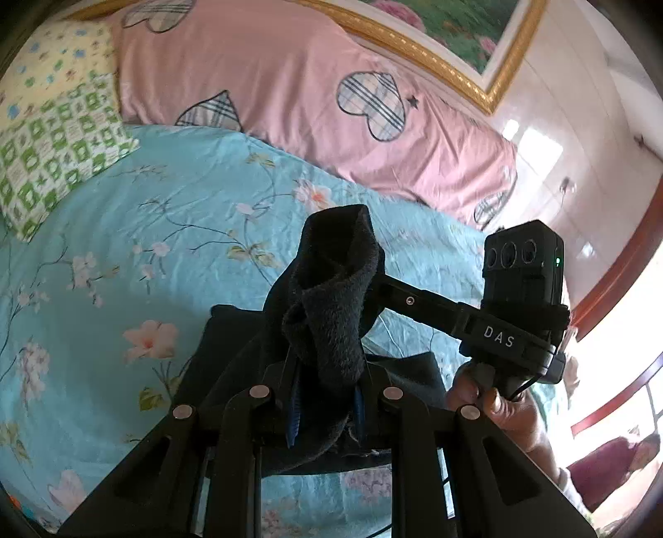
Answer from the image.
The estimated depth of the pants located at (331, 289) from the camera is 3 inches.
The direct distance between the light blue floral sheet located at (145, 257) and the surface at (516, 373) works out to 16 inches.
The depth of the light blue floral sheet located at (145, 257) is 11 inches.
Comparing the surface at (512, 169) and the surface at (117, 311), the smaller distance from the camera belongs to the surface at (117, 311).
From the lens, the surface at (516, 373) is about 5 inches away.
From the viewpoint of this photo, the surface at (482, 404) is 6 inches away.
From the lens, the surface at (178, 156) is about 17 inches away.
